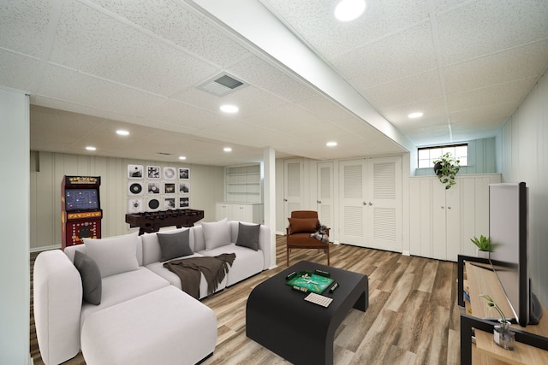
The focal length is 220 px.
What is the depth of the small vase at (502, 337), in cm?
118.4
